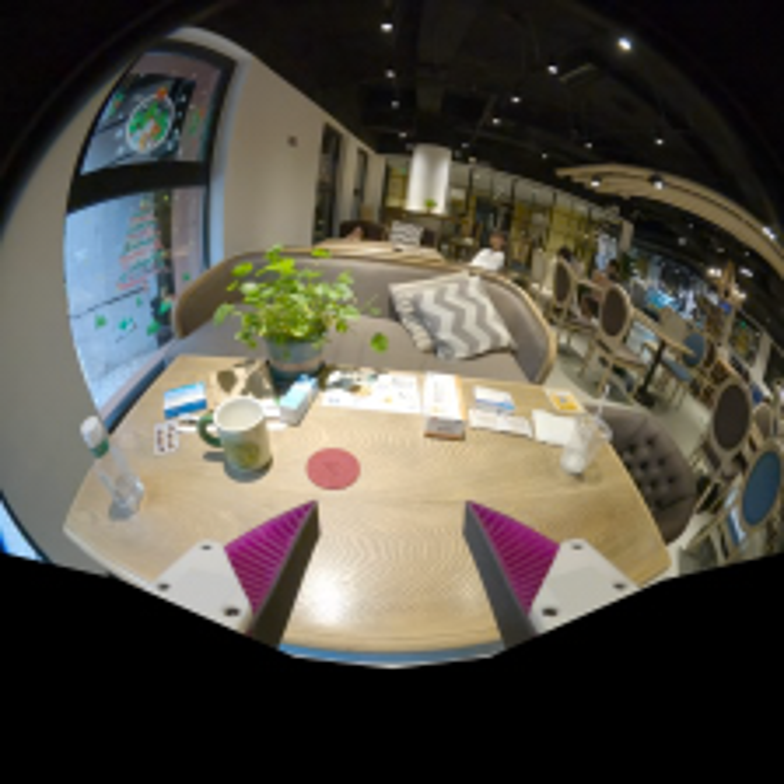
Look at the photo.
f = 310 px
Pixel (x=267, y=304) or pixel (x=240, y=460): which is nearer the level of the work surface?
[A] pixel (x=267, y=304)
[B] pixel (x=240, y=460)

B

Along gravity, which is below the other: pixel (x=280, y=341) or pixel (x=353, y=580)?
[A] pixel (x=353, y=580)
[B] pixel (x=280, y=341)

A

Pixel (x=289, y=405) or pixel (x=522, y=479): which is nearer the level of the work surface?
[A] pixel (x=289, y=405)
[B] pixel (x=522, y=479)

B

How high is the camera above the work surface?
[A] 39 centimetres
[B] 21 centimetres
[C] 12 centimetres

A

